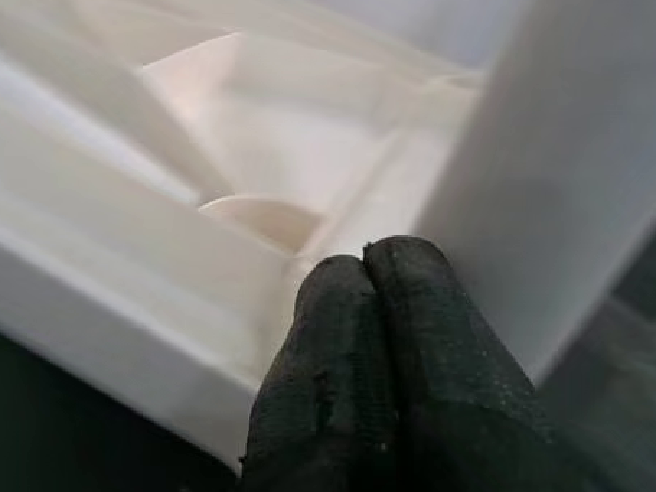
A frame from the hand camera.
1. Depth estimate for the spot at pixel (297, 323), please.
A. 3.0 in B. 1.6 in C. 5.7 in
A. 3.0 in
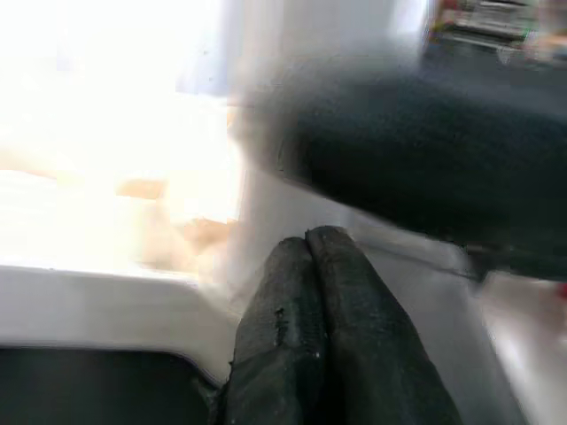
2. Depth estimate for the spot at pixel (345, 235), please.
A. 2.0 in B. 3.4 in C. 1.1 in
B. 3.4 in
